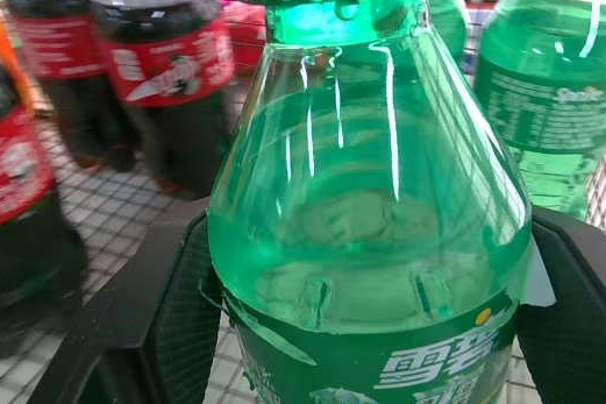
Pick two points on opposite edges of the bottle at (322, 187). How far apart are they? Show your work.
Actual size ≈ 5.0 cm
Edge pixels: (214, 187), (522, 187)
Size in pixels = 522 − 214 = 308 px
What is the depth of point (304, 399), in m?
0.077
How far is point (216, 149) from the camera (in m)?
0.258
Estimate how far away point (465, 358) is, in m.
0.069
